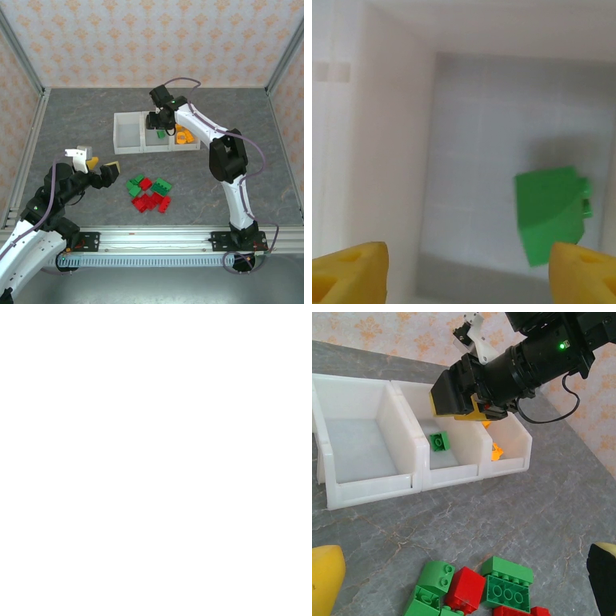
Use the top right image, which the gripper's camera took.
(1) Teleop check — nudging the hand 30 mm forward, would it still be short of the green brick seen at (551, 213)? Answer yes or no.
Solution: Yes
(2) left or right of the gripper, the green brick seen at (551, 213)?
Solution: Right
